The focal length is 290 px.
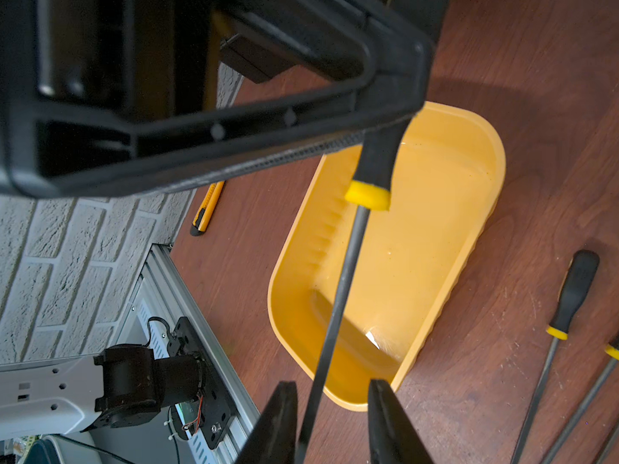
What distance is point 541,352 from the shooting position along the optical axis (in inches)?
8.00

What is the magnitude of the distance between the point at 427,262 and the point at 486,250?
5.2 cm

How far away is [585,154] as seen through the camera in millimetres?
204

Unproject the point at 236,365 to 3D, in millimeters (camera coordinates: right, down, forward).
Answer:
(-104, 182, 432)

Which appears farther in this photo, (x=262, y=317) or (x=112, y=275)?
(x=112, y=275)

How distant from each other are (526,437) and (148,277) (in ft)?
2.247

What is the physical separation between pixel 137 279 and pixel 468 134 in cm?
71.2

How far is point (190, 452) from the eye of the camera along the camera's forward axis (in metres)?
0.460

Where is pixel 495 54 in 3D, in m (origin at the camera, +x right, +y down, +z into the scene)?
(0.176, -0.156, 0.259)

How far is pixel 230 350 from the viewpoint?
1.465 ft

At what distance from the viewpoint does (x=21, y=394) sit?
0.329m

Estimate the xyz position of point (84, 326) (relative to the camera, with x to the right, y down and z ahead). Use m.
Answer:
(-0.483, 0.193, 0.670)

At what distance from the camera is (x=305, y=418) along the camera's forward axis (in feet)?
0.303

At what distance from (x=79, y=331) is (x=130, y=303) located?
10.2 cm

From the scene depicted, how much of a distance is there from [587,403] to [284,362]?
29.6 cm

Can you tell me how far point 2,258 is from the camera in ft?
1.729

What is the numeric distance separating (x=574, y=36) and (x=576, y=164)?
0.103 meters

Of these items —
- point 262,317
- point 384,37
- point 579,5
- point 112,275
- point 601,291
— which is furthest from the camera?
point 112,275

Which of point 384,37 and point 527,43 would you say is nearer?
point 384,37

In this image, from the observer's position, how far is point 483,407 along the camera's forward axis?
222 millimetres

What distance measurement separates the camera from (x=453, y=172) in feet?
0.875

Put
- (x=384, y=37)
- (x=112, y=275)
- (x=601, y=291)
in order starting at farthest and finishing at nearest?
(x=112, y=275)
(x=601, y=291)
(x=384, y=37)

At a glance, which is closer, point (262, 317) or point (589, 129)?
point (589, 129)
